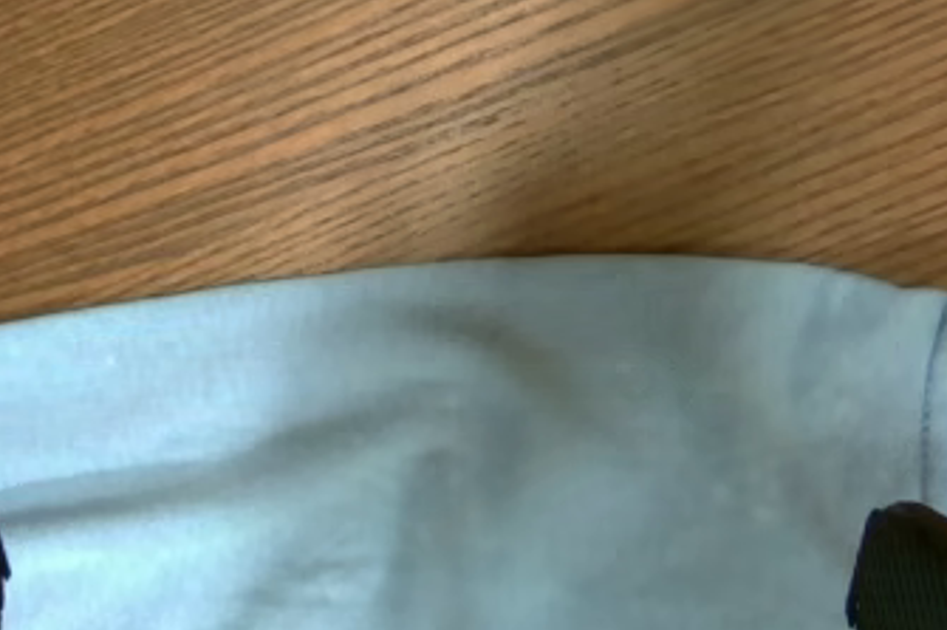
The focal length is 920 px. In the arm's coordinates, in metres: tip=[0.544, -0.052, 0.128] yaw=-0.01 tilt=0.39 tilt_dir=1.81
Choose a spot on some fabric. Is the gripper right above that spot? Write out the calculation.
Fabric: at (450, 490)
Spot straight below the gripper: (483, 329)
Error right in the image ≈ -0.008 m
Error up in the image ≈ -0.040 m
Image right, in the arm's axes = (cos(yaw), sin(yaw)) = (cos(-0.01), sin(-0.01)) = (1.000, -0.010)
Image up, in the arm's axes = (-sin(yaw), cos(yaw)) = (0.010, 1.000)
Move = error right × image right + error up × image up = -0.008 × (1.000, -0.010) + (-0.040) × (0.010, 1.000) = (-0.008, -0.040) m
Target = tip + move = (0.544, -0.052) + (-0.008, -0.040) = (0.536, -0.092) m
Length of the move = √((-0.008)² + (-0.040)²) = 0.041 m
Lined up (within 0.02 m)? 0.041 ≥ 0.02, so no
